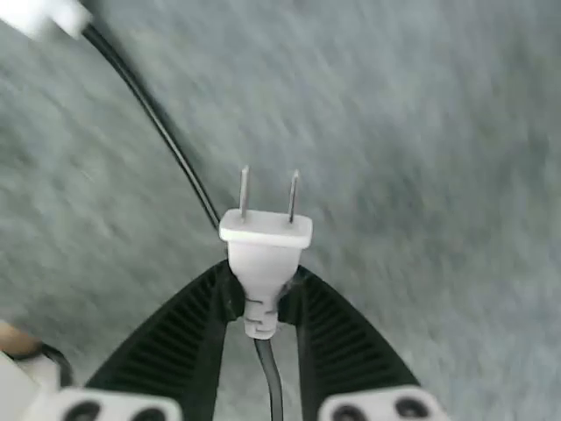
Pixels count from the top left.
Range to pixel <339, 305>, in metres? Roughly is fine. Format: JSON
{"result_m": 0.11}
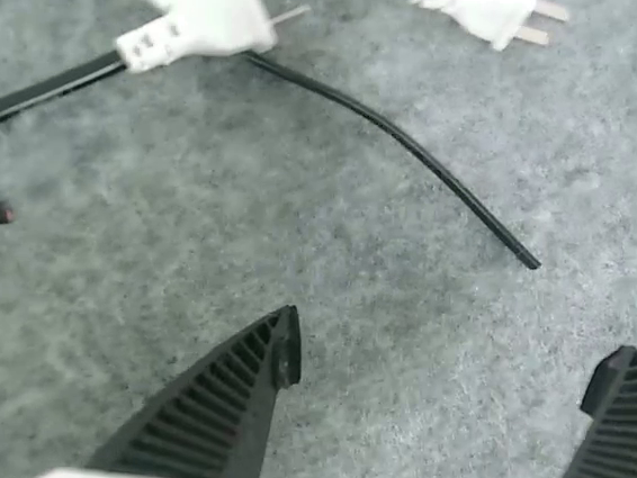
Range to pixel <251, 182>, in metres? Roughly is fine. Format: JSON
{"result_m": 0.15}
